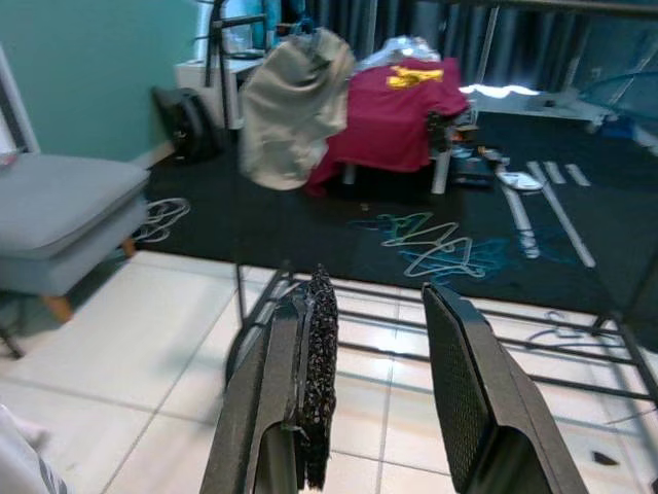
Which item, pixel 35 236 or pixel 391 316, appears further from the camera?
pixel 391 316

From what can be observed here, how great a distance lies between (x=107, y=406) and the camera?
0.958 m

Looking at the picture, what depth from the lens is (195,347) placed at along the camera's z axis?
1125 millimetres

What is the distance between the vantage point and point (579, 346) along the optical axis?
1.173 metres

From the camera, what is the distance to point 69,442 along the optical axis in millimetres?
885

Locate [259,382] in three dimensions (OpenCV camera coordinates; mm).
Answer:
(-13, 25, 75)

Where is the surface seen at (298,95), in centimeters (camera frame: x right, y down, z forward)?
(-5.1, -24.4, 68.8)

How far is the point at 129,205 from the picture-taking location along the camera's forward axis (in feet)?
4.207

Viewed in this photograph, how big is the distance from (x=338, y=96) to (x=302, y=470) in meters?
0.725

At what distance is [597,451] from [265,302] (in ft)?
2.762

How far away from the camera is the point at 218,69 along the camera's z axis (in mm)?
776

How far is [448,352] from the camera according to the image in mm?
88

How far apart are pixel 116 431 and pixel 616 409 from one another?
116.2cm

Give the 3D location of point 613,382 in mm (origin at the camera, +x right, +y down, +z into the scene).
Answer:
(733, 360, 1072)

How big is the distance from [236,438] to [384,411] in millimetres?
988

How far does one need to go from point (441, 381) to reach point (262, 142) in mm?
642

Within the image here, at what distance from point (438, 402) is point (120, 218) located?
1332mm

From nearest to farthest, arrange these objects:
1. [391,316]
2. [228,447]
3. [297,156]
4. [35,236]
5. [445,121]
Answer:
1. [228,447]
2. [297,156]
3. [35,236]
4. [391,316]
5. [445,121]

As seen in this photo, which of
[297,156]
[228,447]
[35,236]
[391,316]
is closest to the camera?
[228,447]

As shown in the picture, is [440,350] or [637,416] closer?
[440,350]

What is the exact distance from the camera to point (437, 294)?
102mm

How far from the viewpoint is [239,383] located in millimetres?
77

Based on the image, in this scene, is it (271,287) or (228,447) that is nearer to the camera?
(228,447)
